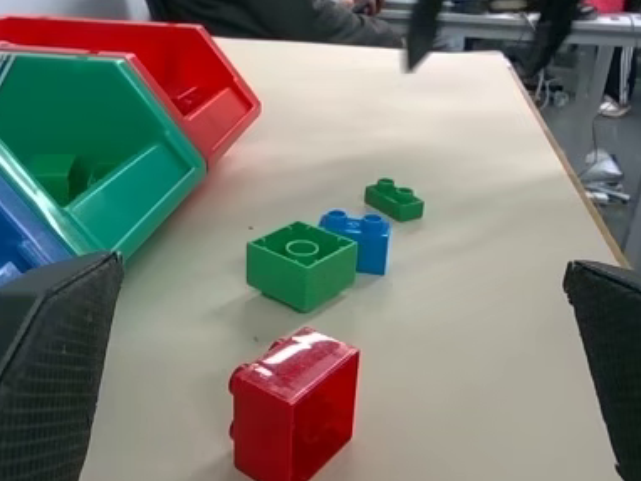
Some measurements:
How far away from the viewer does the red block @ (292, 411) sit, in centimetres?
16.7 cm
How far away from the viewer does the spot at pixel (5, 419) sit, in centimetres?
6.1 cm
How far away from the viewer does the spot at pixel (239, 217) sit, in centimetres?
34.3 cm
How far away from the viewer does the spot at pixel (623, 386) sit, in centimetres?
8.6 cm
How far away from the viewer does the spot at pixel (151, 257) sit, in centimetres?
29.9 cm
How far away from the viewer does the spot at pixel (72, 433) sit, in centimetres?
7.8 cm
